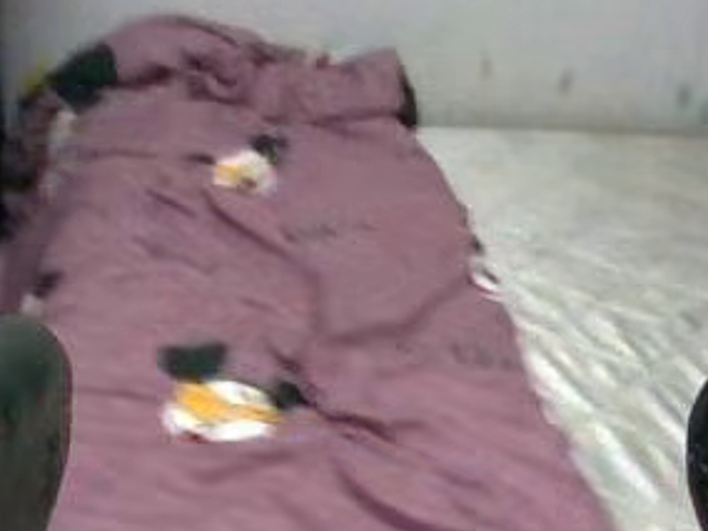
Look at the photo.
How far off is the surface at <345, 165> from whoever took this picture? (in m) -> About 1.127 m from the camera.
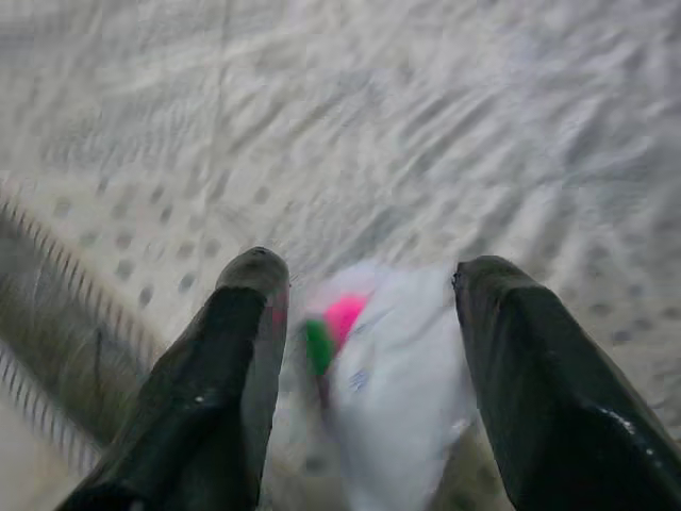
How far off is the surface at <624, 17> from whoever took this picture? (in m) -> About 0.389 m from the camera.
